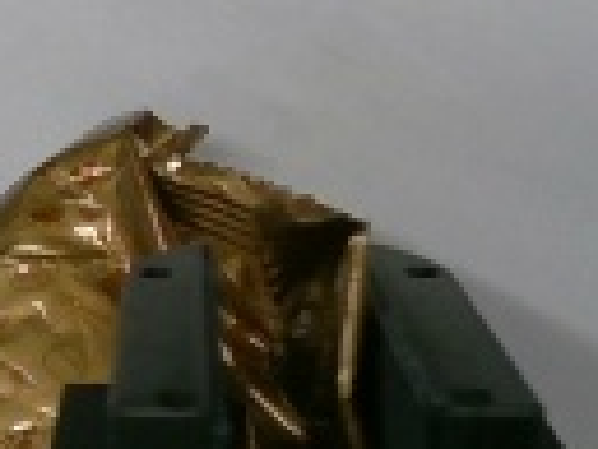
Of pixel (498,446) and pixel (479,168), is the latter farther from the camera? Format: JSON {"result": true}
In this picture, how far from the camera is pixel (391,141) (inches)? No need to be exact. Format: JSON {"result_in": 6}
How far away from the viewer does pixel (359,381) sit (inches)? No need to be exact. Format: JSON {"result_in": 4}
